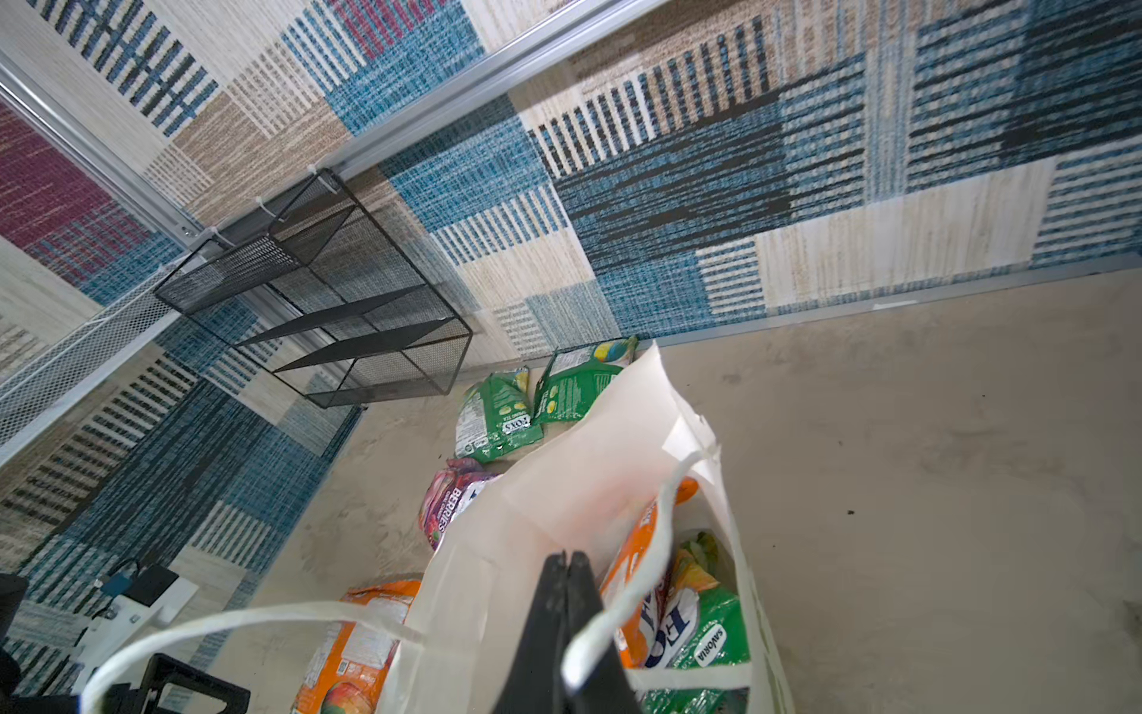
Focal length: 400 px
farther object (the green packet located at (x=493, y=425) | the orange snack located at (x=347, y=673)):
green packet
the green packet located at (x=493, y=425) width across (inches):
4
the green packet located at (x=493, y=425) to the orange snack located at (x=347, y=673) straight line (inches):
12
